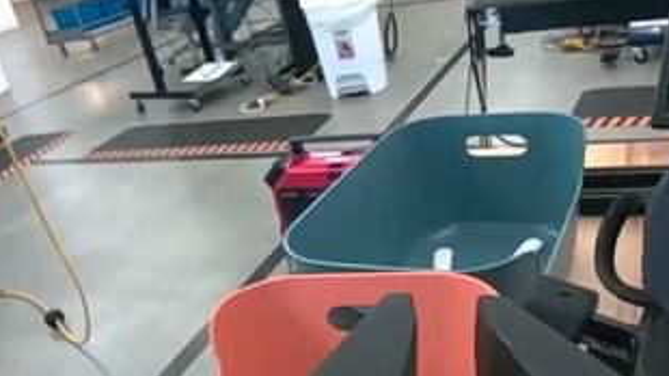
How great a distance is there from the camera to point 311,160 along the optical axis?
7.379 feet

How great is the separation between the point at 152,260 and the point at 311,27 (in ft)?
5.718

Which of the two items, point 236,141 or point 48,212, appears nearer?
point 48,212

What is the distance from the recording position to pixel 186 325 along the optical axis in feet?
7.536

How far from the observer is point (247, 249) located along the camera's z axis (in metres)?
2.678

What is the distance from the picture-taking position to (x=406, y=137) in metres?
0.675

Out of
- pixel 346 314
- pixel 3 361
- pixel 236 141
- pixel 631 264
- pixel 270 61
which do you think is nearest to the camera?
pixel 346 314

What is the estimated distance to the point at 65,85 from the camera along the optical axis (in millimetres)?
5780

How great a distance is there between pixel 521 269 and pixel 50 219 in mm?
3313

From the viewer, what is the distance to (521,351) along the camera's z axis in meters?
0.082

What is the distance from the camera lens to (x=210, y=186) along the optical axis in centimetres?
332.2

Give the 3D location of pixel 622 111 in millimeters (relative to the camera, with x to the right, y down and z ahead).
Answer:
(1278, -340, 3020)

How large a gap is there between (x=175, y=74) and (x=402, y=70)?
1660 mm

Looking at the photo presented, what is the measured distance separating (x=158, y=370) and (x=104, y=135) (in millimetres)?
2646

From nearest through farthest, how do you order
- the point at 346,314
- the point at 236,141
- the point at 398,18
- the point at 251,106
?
the point at 346,314 → the point at 236,141 → the point at 251,106 → the point at 398,18

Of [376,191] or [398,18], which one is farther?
[398,18]

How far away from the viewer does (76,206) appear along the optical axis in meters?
3.474

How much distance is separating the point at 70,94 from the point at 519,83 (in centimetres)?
354.3

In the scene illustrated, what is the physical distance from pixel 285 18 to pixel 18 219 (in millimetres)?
1982

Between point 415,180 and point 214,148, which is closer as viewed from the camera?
point 415,180

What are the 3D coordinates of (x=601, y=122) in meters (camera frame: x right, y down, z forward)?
(1.163, -0.287, 2.979)

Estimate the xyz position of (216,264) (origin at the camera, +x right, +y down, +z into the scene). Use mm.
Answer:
(-432, 285, 2626)

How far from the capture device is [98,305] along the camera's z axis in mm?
2560
